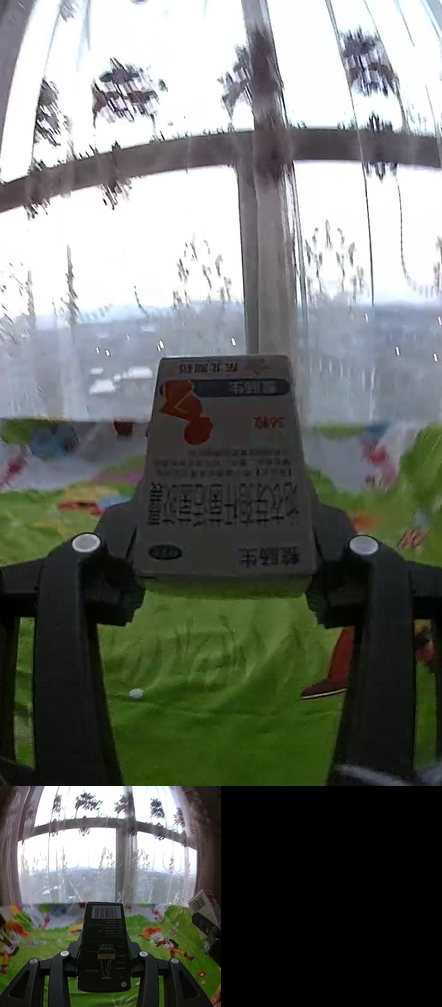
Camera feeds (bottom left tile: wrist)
* **farther target (the tall black box seen at [104, 946], the bright green cartoon-print sheet seen at [49, 941]):** bright green cartoon-print sheet
* **farther of the point at [156, 946] and the point at [121, 940]:** point at [156, 946]
* **the point at [131, 853] depth from viewpoint (inches):** 23.4
* **far object the point at [173, 928] vs the point at [71, 970]:** point at [173, 928]
* **the tall black box seen at [104, 946] to the bright green cartoon-print sheet seen at [49, 941] dist (inches):** 14.3
* **depth reading for the point at [172, 865] (inches):** 25.1
* **the point at [136, 963] distance to camera (inches):** 2.7
